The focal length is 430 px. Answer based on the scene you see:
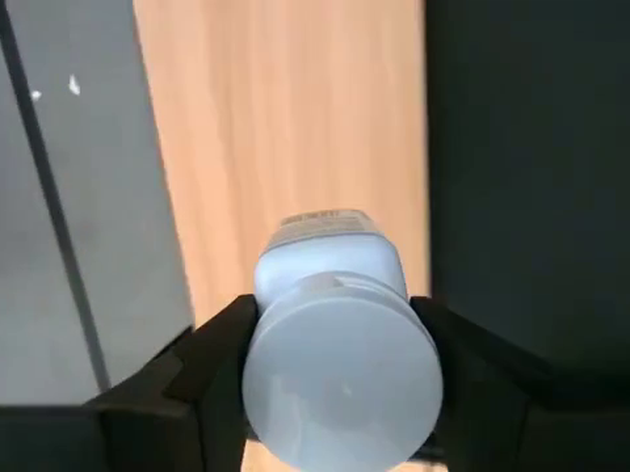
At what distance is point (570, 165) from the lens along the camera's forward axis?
0.943 ft

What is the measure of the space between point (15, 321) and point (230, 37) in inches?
81.94

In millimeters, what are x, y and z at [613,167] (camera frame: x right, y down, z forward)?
(195, -45, 281)

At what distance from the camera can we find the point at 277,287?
0.101 meters

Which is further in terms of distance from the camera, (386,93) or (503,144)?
(503,144)

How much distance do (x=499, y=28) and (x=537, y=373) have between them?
0.904ft

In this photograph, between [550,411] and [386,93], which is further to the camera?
[386,93]

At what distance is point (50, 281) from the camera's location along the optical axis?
1696 mm

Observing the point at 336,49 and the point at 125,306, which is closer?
the point at 336,49

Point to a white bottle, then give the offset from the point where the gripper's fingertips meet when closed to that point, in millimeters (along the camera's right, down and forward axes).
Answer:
[332, 348], offset (-4, 1, -29)

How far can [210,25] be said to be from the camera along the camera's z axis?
282 millimetres

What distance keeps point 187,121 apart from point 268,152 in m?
0.066

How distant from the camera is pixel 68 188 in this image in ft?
4.997

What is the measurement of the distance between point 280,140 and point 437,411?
0.784 feet

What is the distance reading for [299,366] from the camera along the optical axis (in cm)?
8.1

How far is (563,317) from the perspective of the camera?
31.7cm

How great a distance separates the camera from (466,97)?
29.3cm

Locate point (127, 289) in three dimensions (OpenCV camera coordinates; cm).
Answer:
(-70.9, 20.1, 158.4)
